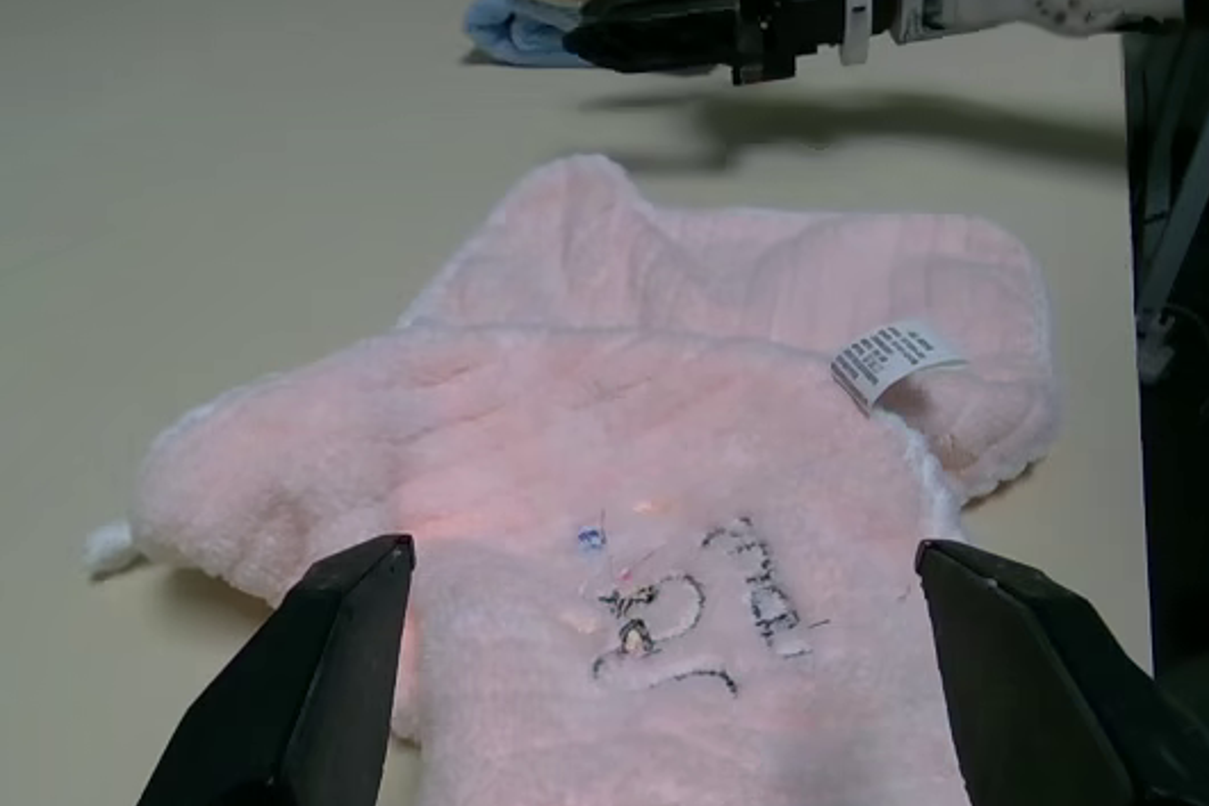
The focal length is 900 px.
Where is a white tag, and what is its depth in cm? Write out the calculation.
Location: (891, 358)
Opposite edges: (844, 384), (938, 337)
Size in the image = sqrt((938 - 844)^2 + (384 - 337)^2) = 105 px
True size ≈ 2.5 cm
Distance from the camera = focal length * true size / size in the image = 900 * 2.5 / 105 = 21.4 cm
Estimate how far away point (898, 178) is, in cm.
38.7
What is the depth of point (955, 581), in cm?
10.6
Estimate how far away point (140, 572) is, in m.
0.252
